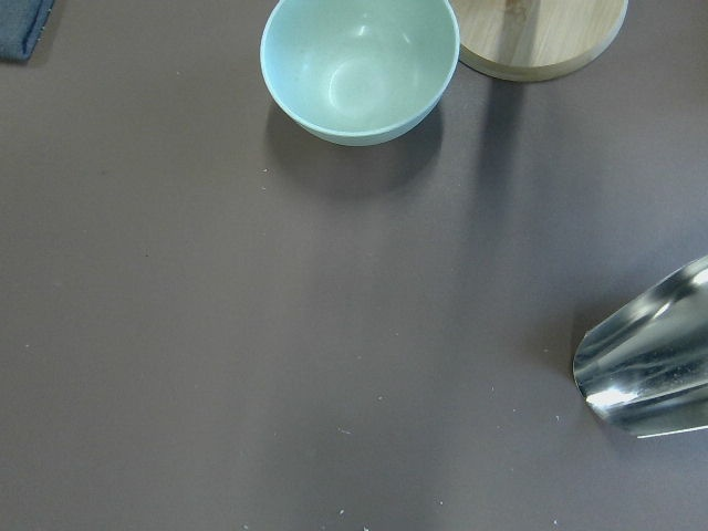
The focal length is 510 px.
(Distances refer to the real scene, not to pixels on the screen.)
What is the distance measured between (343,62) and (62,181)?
0.795 ft

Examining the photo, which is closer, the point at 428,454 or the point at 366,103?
the point at 428,454

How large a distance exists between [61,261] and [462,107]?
328mm

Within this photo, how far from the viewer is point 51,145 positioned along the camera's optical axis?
0.42 m

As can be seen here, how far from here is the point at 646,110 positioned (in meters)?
0.37

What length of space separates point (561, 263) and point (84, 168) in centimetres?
37.0

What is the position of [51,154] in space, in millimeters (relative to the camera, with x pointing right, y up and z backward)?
(-247, 89, -415)

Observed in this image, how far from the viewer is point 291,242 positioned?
0.38 metres

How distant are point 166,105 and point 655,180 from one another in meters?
0.37

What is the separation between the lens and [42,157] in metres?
0.41

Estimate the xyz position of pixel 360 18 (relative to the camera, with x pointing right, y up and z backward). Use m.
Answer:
(0.004, 0.186, -0.388)

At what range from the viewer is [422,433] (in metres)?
0.34

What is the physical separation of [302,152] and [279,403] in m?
0.19

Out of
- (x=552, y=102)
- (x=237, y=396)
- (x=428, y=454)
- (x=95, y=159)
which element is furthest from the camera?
(x=95, y=159)

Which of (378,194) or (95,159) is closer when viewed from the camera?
(378,194)

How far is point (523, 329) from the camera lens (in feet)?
1.13

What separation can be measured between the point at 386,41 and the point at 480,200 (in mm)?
142

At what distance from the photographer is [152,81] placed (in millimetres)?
420

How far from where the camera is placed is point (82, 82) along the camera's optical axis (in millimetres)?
427

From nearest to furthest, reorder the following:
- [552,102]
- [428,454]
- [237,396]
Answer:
[428,454]
[237,396]
[552,102]

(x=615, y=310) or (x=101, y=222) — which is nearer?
(x=615, y=310)

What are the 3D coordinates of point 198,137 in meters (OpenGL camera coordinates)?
(-0.124, 0.099, -0.403)

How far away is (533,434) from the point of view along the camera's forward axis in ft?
1.08
